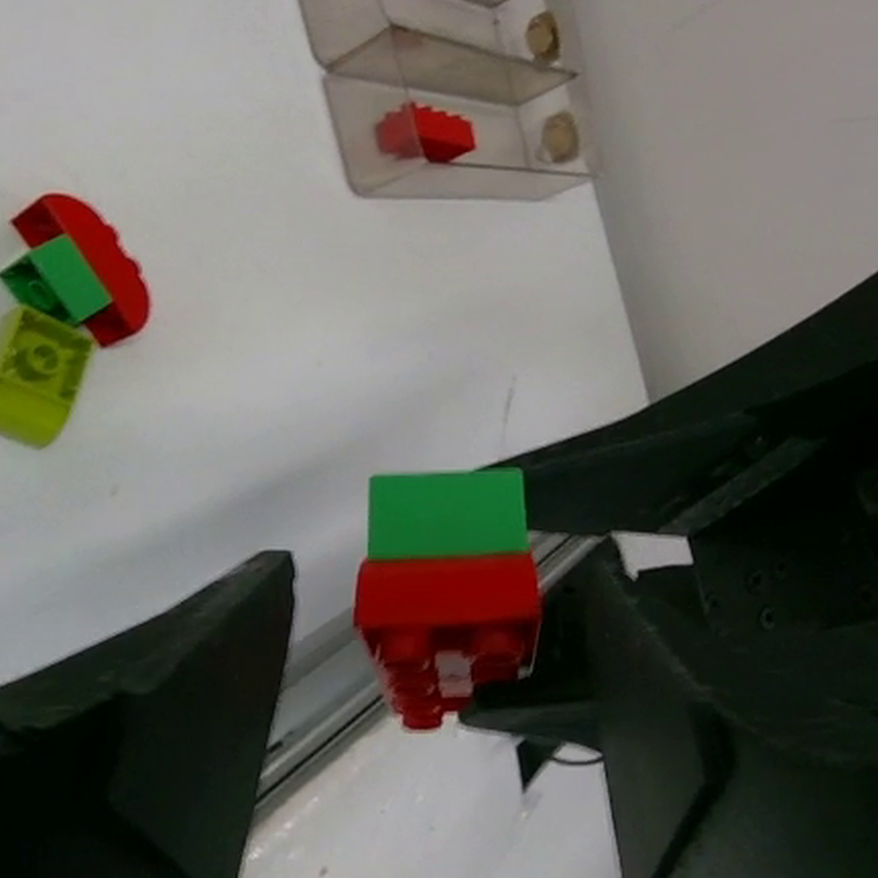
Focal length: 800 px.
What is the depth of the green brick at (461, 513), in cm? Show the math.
True size ~ 3.1 cm
Edges: (369, 517), (525, 511)
Apparent size = sqrt((525 - 369)**2 + (517 - 511)**2) = 156 px
Distance from the camera = focal length * true size / apparent size = 800 * 3.1 / 156 = 15.9 cm
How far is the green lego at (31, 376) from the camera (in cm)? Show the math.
True size ~ 5.0 cm
Edges: (9, 435), (53, 319)
Apparent size = sqrt((53 - 9)**2 + (435 - 319)**2) = 124 px
Distance from the camera = focal length * true size / apparent size = 800 * 5.0 / 124 = 32.3 cm
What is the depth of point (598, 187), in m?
0.79
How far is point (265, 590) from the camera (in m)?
0.13
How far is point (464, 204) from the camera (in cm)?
58.8
